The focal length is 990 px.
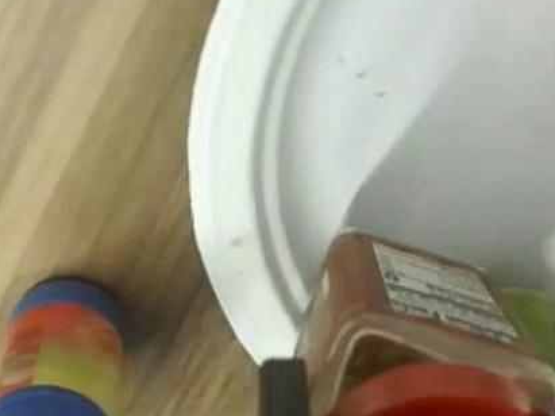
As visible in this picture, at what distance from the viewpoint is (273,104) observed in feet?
0.776

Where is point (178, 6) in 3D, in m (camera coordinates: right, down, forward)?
(-0.024, -0.048, 0.240)

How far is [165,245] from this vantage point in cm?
26.9

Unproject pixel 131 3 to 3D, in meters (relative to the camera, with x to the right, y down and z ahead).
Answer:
(-0.035, -0.048, 0.239)

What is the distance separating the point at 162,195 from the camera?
26.2 centimetres

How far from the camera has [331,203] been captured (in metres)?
0.263

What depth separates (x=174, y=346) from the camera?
0.932 feet

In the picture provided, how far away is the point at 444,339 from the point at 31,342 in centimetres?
11.2

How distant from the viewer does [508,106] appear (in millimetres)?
256

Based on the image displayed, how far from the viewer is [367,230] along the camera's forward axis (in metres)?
0.269

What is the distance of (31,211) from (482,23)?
124 millimetres

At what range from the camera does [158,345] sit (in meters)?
0.283

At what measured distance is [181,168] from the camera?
0.848 feet

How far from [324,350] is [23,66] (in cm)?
10.9

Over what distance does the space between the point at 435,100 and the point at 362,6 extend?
0.032 m

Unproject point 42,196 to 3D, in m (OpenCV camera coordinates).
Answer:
(-0.062, -0.003, 0.259)
